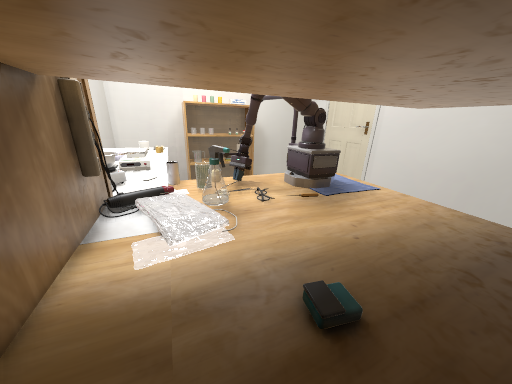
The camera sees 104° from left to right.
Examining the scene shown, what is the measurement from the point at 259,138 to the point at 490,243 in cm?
289.6

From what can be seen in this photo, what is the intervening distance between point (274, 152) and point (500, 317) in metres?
3.176

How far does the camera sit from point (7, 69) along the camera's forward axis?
312 mm

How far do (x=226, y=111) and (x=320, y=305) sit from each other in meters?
2.930

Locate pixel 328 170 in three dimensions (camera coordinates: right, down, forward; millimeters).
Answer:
(343, -102, 943)

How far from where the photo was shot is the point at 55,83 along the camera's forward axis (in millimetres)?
447

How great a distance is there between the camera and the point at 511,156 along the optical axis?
4.675ft

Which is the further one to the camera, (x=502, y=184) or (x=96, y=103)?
(x=96, y=103)

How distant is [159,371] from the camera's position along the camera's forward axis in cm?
24.1

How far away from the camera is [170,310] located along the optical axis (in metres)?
0.319

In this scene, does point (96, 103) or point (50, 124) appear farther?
point (96, 103)

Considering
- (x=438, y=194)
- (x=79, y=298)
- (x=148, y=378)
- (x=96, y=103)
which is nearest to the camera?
(x=148, y=378)

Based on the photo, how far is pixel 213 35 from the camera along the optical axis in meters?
0.177

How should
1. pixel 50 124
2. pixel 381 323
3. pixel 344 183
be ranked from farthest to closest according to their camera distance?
pixel 344 183
pixel 50 124
pixel 381 323

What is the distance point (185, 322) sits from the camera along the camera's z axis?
301 mm

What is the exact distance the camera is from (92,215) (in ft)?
1.852

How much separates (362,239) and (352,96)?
0.382m

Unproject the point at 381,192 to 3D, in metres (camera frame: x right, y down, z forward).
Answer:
(0.577, 0.002, 0.916)

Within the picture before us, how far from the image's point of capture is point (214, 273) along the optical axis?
39.9cm

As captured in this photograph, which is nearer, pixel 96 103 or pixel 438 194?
pixel 438 194

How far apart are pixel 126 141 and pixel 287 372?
2.955 meters

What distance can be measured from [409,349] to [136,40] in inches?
19.58

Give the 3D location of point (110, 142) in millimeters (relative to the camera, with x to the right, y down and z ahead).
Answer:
(-1677, -571, 2297)
